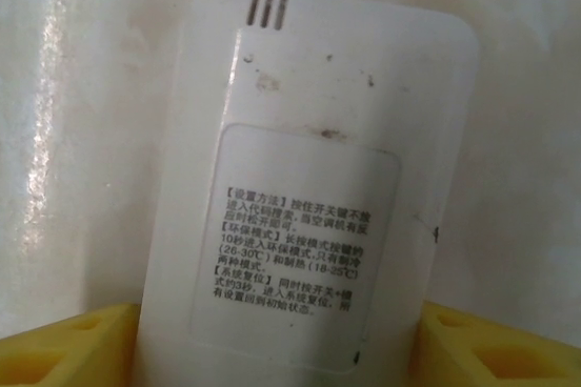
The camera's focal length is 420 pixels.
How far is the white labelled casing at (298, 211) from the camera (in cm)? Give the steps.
Actual size ~ 5.4 cm
Edge pixels: (160, 192), (437, 231)
Size in the image = sqrt((437 - 160)**2 + (231 - 192)**2) = 280 px
Depth = focal length * actual size / size in the image = 420 * 5.4 / 280 = 8.1 cm
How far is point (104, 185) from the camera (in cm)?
9.2
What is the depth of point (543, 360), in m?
0.067
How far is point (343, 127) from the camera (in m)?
0.076
